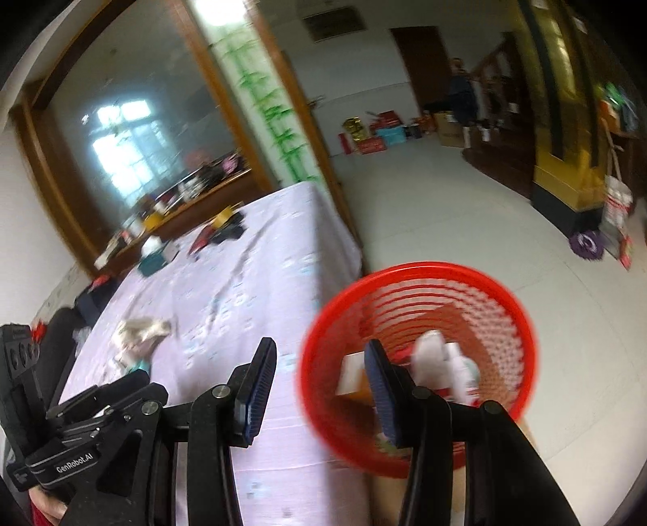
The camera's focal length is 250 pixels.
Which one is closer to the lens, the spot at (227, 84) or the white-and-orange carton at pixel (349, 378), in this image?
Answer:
white-and-orange carton at pixel (349, 378)
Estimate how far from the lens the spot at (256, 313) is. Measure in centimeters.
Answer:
33.9
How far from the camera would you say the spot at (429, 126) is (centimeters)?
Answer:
320.8
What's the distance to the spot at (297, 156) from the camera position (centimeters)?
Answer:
101.2
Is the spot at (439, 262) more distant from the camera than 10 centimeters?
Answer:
Yes.
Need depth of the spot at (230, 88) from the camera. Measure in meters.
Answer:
0.755
